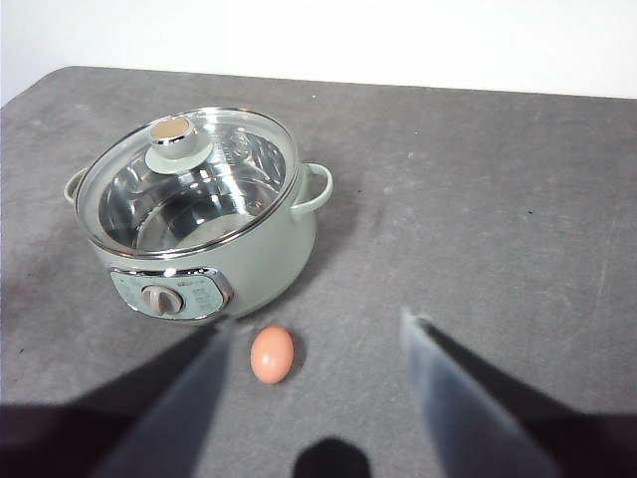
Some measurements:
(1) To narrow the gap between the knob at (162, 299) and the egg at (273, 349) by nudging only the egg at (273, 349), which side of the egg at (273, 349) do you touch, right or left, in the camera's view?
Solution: right
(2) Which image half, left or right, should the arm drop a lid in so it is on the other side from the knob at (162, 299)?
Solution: right
